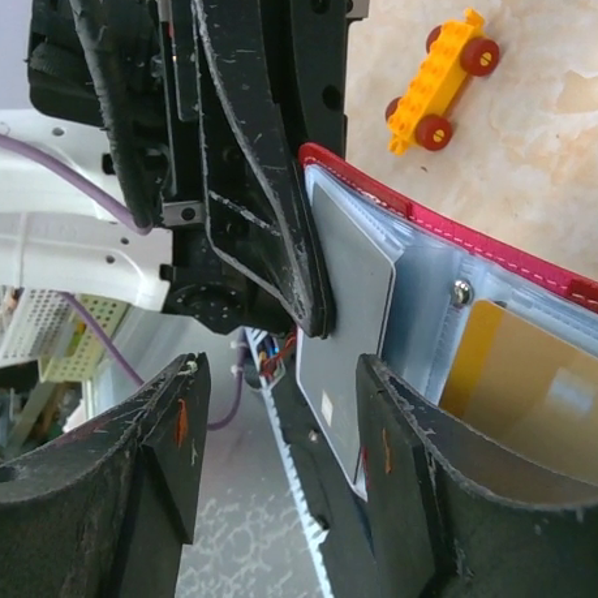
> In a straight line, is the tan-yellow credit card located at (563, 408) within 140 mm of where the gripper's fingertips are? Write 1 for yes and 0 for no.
1
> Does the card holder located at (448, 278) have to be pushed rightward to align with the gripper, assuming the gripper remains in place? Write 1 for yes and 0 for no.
0
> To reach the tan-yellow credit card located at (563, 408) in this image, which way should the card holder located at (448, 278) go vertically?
down
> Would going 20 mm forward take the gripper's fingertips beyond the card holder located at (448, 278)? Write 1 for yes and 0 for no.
1
